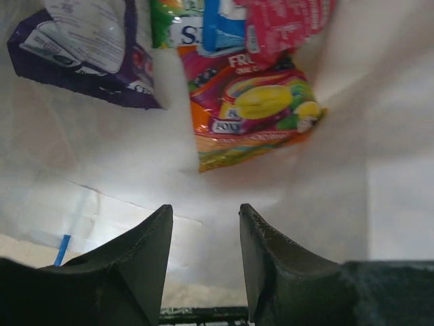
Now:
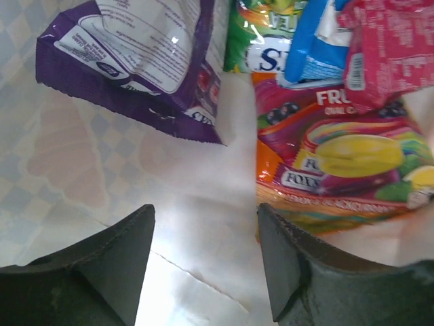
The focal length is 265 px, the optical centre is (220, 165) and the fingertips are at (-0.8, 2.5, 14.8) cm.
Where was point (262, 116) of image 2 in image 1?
[190, 81]
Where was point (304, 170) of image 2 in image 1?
[228, 119]
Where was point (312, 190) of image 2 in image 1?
[235, 132]
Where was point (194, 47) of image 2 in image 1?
[126, 34]
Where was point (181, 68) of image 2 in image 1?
[119, 52]
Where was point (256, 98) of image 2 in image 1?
[184, 68]
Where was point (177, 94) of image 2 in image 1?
[119, 73]
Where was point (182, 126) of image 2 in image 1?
[127, 98]
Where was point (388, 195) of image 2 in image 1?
[284, 125]
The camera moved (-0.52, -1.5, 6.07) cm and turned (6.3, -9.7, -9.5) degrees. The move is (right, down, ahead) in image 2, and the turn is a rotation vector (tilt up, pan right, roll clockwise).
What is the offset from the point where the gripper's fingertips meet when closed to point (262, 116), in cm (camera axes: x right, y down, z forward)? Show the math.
Match in image 1: (190, 81)
Lens distortion: small
With the camera's turn undone = (190, 81) rotated by (-6.3, 9.7, 9.5) degrees = (247, 112)
Disparity in x = 247 - 262 = -15 px
Pixels from centre = 247 - 220 = 27 px
Depth = (focal length * move right - pixels from centre * move ahead) / disparity = (265 * (-0.52) - 27 * 6.07) / (-15) = (-137.8 - 163.89) / (-15) = -301.69 / (-15) = 20.1 cm
Right of the camera = (x - centre x) * depth / focal length = (262 - 220) * 20.1 / 265 = 3.2 cm
Down from the camera = (y - centre y) * depth / focal length = (116 - 165) * 20.1 / 265 = -3.7 cm
Offset = (right, down, depth) - fingertips = (3.2, -3.7, 20.1) - (-0.8, 2.5, 14.8) = (4.0, -6.2, 5.3) cm
Would closing now pinch that exact spot? no
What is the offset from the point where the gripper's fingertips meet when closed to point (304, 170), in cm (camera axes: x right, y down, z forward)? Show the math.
Match in image 1: (228, 119)
Lens distortion: small
With the camera's turn undone = (228, 119) rotated by (-6.3, 9.7, 9.5) degrees = (278, 154)
Disparity in x = 278 - 304 = -26 px
Pixels from centre = 278 - 220 = 58 px
Depth = (focal length * move right - pixels from centre * move ahead) / disparity = (265 * (-0.52) - 58 * 6.07) / (-26) = (-137.8 - 352.06) / (-26) = -489.86 / (-26) = 18.8 cm
Right of the camera = (x - centre x) * depth / focal length = (304 - 220) * 18.8 / 265 = 6.0 cm
Down from the camera = (y - centre y) * depth / focal length = (170 - 165) * 18.8 / 265 = 0.4 cm
Offset = (right, down, depth) - fingertips = (6.0, 0.4, 18.8) - (-0.8, 2.5, 14.8) = (6.8, -2.1, 4.0) cm
Would closing now pinch that exact spot? no
